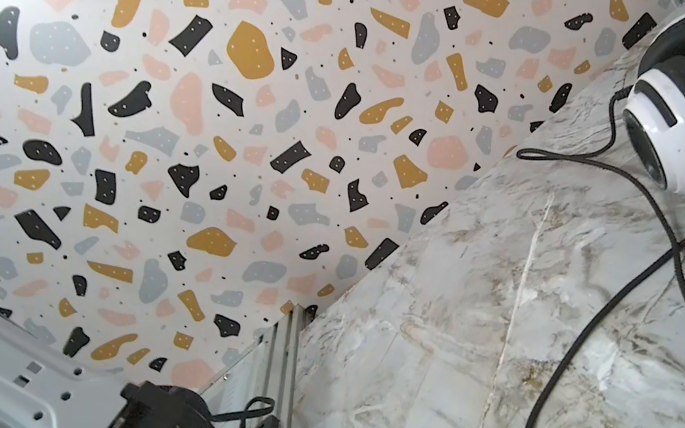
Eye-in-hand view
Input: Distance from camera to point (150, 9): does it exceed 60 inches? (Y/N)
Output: N
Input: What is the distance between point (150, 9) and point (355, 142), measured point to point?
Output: 291 millimeters
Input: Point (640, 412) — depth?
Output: 254 millimeters
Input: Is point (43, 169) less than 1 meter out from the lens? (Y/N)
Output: Y
